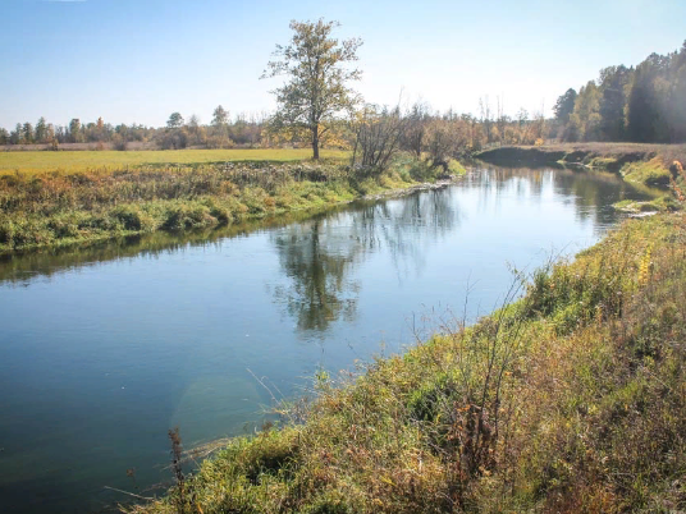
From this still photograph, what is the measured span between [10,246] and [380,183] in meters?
22.5

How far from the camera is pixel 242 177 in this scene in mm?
27417

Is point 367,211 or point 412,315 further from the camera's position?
point 367,211

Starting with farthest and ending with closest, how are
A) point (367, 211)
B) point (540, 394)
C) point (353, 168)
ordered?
1. point (353, 168)
2. point (367, 211)
3. point (540, 394)

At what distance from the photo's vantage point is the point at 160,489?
5.69 meters

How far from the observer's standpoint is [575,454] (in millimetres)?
4449

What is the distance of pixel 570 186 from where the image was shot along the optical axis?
121ft

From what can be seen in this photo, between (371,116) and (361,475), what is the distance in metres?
34.5

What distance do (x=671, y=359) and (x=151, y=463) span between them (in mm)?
5844

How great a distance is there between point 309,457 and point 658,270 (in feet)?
24.2

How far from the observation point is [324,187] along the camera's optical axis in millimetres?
30550

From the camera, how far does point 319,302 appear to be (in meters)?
12.0

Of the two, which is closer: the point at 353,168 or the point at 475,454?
the point at 475,454

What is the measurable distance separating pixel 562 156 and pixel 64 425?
209 feet

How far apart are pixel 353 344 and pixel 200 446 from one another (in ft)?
11.9

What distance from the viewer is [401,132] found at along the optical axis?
120ft

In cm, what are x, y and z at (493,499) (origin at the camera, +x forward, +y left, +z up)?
(407, -113, -182)

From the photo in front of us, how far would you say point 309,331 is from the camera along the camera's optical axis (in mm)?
10189

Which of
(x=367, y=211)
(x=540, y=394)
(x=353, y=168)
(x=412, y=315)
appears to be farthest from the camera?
(x=353, y=168)

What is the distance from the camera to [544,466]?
454cm

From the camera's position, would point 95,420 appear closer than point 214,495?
No

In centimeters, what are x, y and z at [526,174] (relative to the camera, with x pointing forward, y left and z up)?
(4811, -1630, 733)

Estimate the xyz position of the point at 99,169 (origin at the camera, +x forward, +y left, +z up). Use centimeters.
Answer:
(2642, 1194, 430)
